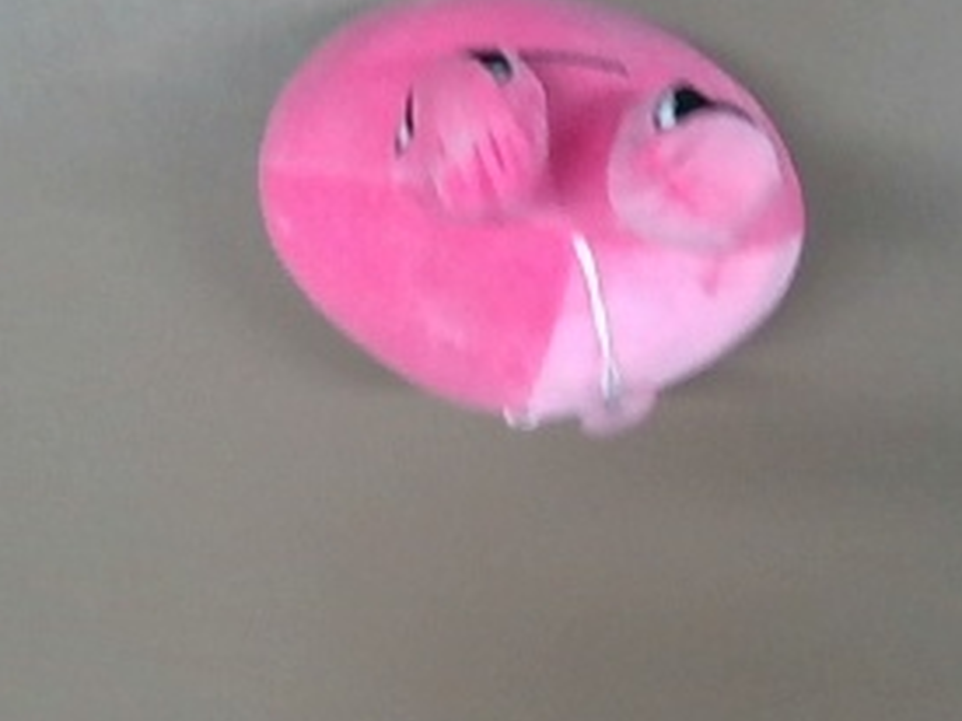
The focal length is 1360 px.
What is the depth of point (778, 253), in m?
0.457
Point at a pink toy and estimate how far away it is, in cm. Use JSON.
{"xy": [519, 190], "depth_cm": 38.9}
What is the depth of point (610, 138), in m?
0.399
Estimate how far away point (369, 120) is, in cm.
42.4
